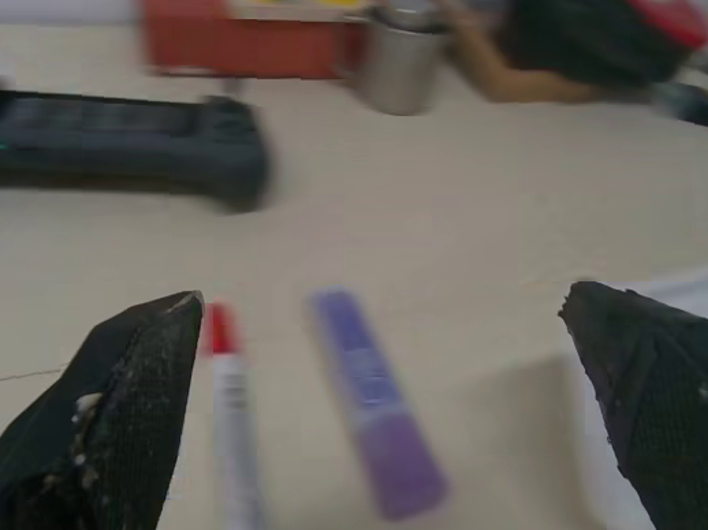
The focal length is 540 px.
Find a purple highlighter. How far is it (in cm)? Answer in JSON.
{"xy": [409, 485], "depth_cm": 21.0}
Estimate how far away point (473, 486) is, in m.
0.21
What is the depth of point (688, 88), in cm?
55.9
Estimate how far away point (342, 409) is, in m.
0.23
